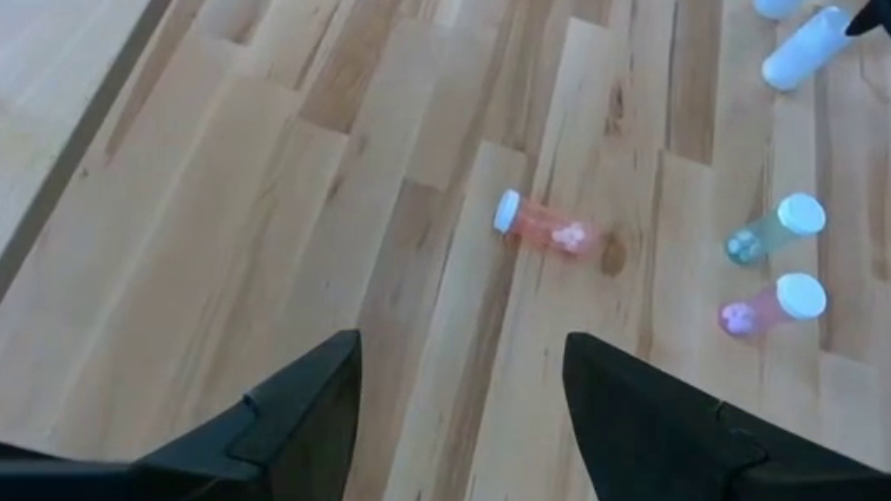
> Printing this photo line by line beginning at the top, would the labelled white bottle seen at column 816, row 41 start printing earlier than the small bottle seen at column 794, row 220?
yes
> If air were blown at the small bottle seen at column 794, row 220 from the outside inward toward the photo's middle, which way would the small bottle seen at column 794, row 220 be pushed, left or right?
left
